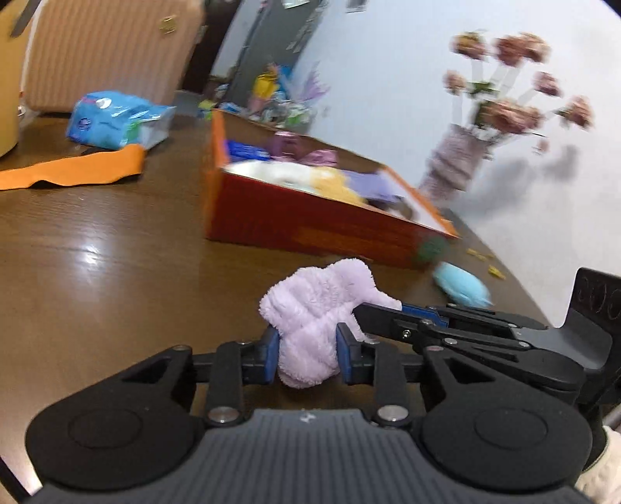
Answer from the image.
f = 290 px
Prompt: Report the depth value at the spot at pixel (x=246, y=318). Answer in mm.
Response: 212 mm

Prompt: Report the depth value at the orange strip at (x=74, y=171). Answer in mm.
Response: 234 mm

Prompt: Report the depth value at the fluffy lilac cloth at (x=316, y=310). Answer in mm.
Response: 151 mm

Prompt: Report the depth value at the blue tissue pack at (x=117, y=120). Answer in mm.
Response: 281 mm

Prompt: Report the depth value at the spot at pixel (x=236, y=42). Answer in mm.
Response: 3414 mm

